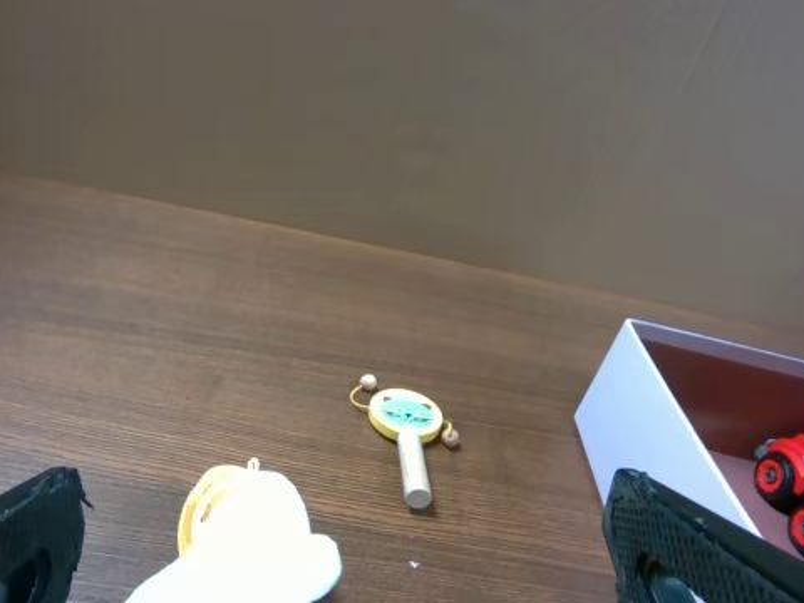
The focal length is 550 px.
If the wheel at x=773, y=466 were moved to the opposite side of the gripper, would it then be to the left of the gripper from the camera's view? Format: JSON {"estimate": "yes"}
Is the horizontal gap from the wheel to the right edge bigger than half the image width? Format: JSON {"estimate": "no"}
